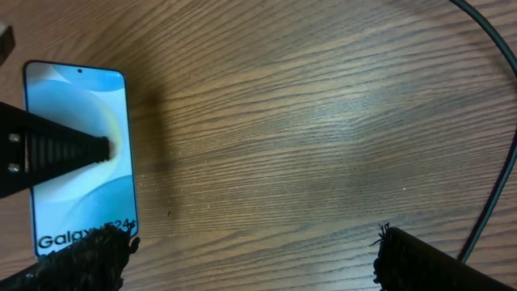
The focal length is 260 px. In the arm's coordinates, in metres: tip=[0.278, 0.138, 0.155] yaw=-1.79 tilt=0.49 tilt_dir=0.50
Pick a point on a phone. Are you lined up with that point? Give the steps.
Phone: pixel (85, 199)
Where the gripper would land: (314, 170)
Error right in the picture ≈ -0.173 m
Error up in the picture ≈ -0.019 m
Picture right, in the arm's axes = (cos(yaw), sin(yaw)) = (cos(-1.79), sin(-1.79)) = (-0.217, -0.976)
Picture up, in the arm's axes = (-sin(yaw), cos(yaw)) = (0.976, -0.217)
Move = error right × picture right + error up × picture up = -0.173 × (-0.217, -0.976) + (-0.019) × (0.976, -0.217) = (0.019, 0.173) m
Goal = tip + move = (0.278, 0.138) + (0.019, 0.173) = (0.297, 0.311) m
Length of the move = √(0.019² + 0.173²) = 0.174 m
Lined up (within 0.02 m)? 0.174 ≥ 0.02, so no
